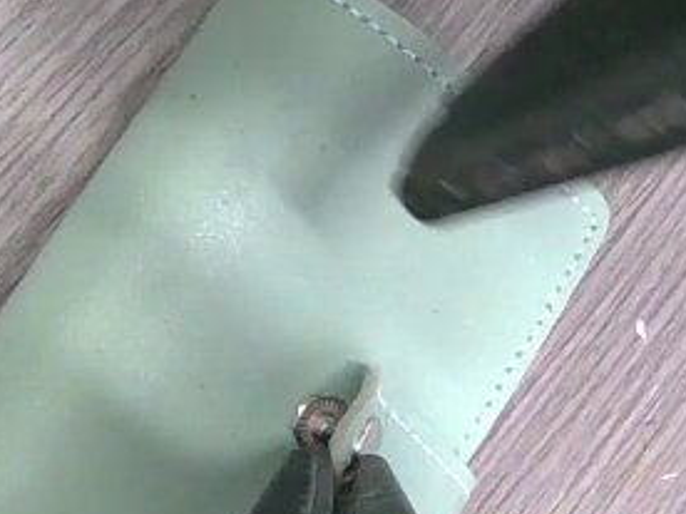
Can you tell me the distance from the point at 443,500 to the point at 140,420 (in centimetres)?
5.1

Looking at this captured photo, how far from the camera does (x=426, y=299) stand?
0.516ft

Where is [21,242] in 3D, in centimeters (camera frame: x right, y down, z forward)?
(-4.5, -0.2, 15.3)

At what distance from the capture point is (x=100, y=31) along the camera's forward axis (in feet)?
0.511

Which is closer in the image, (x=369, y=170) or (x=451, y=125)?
(x=451, y=125)

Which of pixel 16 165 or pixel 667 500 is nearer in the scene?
pixel 16 165

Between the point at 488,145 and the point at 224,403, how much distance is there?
5.6 cm

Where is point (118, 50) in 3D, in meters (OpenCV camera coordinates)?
(-0.032, -0.029, 0.157)

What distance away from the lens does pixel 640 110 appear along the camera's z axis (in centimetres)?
9.9

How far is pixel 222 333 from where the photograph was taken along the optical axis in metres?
0.144

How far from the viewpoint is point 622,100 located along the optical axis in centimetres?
9.9

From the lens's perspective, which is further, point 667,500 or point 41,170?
point 667,500

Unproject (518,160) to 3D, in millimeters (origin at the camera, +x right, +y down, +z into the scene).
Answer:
(17, -9, 108)

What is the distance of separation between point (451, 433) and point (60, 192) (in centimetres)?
6.7

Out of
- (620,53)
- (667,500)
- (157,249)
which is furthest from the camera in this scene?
(667,500)

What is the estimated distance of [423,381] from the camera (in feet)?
0.518

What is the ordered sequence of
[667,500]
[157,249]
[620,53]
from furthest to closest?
[667,500] > [157,249] > [620,53]

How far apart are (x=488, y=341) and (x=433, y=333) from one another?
0.011 m

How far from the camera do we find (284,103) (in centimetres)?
14.7

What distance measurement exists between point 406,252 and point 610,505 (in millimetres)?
87

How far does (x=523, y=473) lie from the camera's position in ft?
0.656

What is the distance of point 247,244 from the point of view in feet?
0.475
